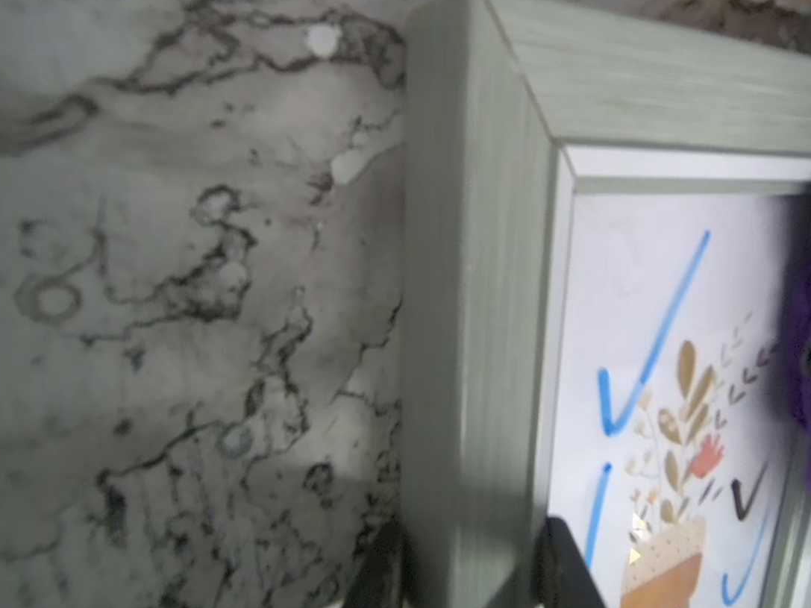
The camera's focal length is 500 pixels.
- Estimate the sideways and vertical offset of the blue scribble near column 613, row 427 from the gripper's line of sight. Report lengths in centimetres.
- 3.1 centimeters to the right and 1.6 centimeters up
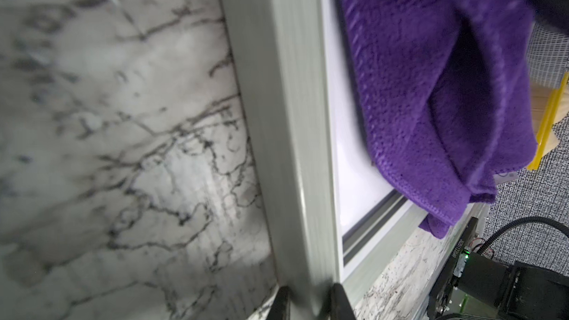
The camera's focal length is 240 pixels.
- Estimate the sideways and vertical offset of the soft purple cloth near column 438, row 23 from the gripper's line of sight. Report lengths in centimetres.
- 4.1 centimeters to the right and 9.0 centimeters up
